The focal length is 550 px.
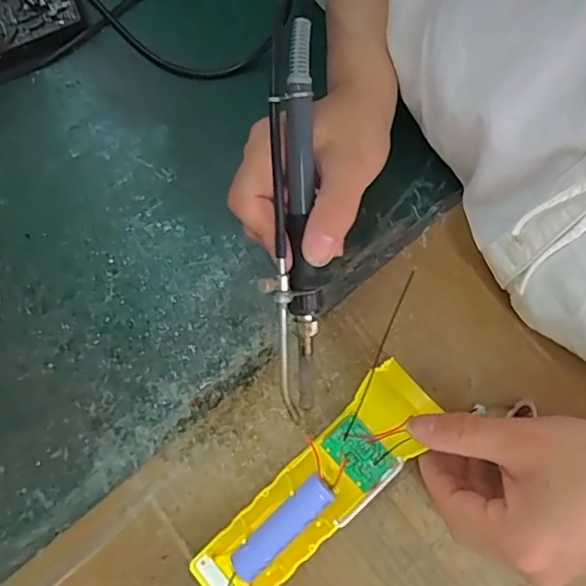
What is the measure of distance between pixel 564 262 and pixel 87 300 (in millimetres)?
282

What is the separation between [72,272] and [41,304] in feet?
0.089

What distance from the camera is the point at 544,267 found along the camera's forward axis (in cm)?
28.3

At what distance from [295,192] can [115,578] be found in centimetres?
24.2

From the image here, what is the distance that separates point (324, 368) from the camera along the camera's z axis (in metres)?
0.348

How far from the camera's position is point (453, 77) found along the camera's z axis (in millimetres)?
269

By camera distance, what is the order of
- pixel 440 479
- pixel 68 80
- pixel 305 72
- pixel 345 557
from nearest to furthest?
1. pixel 305 72
2. pixel 440 479
3. pixel 345 557
4. pixel 68 80

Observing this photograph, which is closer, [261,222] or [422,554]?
[261,222]

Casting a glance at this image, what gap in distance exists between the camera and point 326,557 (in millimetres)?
333

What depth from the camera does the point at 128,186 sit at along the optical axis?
1.219 feet

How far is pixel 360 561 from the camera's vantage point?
333 mm

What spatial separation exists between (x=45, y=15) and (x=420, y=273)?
1.017 feet

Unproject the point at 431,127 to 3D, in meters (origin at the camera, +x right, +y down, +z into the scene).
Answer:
(0.080, -0.097, 0.314)

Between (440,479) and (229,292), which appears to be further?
(229,292)

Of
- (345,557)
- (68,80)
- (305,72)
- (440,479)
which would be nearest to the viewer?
(305,72)

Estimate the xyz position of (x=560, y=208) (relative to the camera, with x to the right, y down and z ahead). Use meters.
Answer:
(0.124, -0.040, 0.254)

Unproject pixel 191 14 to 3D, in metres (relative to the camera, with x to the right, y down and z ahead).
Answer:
(-0.078, -0.214, 0.406)

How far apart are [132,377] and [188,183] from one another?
13.2 cm

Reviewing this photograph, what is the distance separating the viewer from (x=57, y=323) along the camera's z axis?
35.9 centimetres

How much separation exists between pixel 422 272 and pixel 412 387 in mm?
73

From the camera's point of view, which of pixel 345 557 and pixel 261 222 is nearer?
pixel 261 222

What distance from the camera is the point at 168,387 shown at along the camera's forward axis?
355mm

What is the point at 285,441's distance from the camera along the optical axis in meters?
0.342
